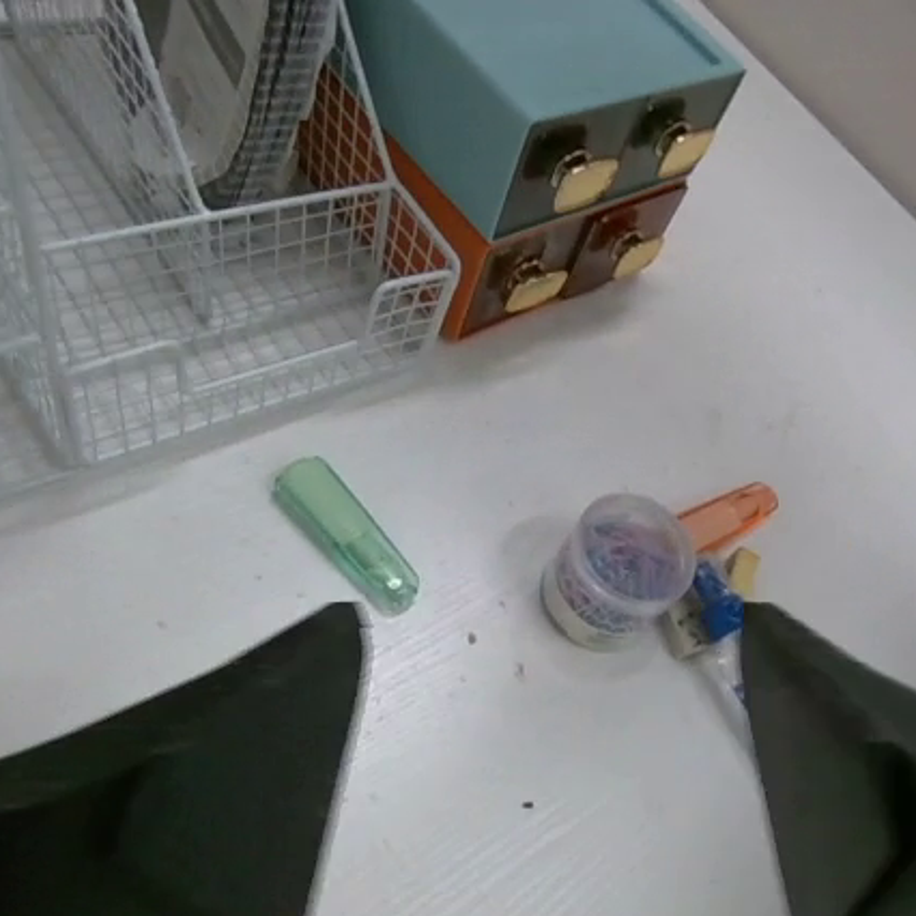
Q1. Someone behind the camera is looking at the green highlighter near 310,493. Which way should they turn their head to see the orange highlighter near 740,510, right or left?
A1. right

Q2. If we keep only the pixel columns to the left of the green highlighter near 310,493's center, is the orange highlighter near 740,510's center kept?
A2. no

